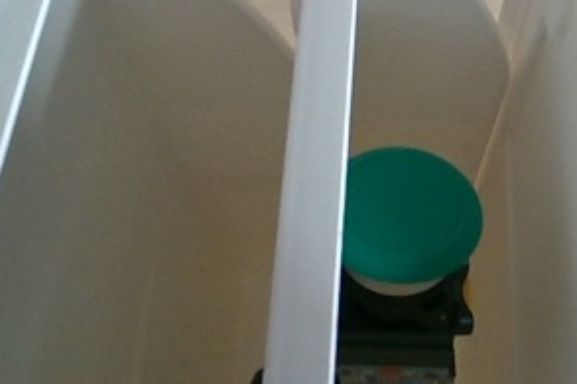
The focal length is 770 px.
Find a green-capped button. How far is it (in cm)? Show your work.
Position in the image: (412, 209)
Opposite edges: (412, 148), (412, 282)
Size in the image = 282 - 148 = 134 px
Physical size ~ 3.4 cm
Depth = focal length * physical size / size in the image = 770 * 3.4 / 134 = 19.5 cm
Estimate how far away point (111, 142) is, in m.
0.22
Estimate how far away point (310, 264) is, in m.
0.14
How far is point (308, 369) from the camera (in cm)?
13.3
